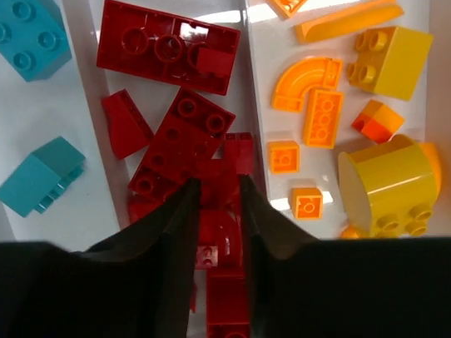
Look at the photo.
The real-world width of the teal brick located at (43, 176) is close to 2.5 centimeters.
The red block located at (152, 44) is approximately 3.1 centimeters in width.
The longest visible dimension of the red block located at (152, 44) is 6.2 centimeters.
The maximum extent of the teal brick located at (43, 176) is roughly 4.3 centimeters.
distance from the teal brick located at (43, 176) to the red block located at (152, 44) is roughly 8.4 centimeters
